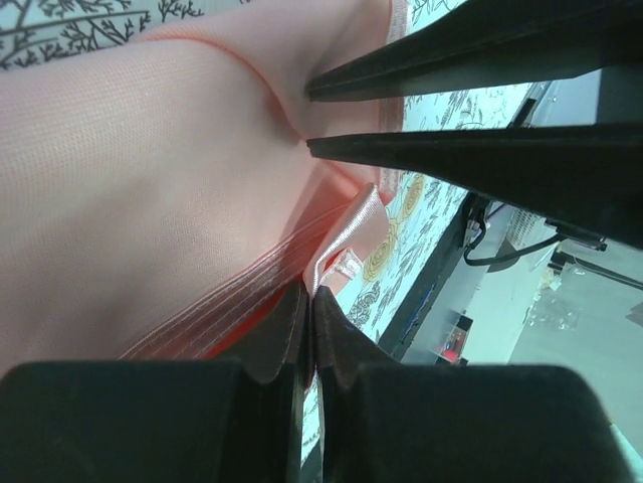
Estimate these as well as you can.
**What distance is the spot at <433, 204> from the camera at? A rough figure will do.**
~29 centimeters

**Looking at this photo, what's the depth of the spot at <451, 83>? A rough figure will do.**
~9 centimeters

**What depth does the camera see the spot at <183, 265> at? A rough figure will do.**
~10 centimeters

